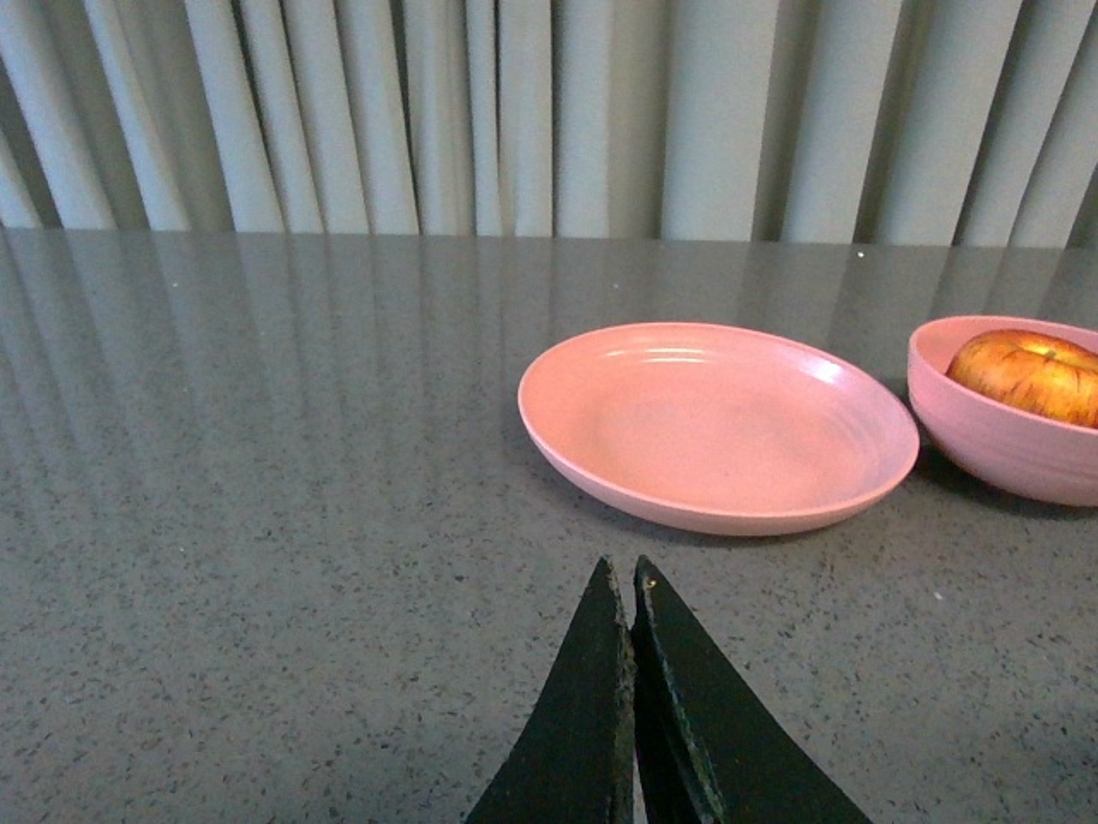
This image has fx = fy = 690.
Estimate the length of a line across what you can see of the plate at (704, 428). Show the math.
Actual size: about 18.5 cm
Opposite edges: (518, 404), (917, 454)
Size in the image = sqrt((917 - 518)^2 + (454 - 404)^2) = 402 px
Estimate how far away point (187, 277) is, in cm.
58.5
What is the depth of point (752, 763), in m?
0.063
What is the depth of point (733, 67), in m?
0.627
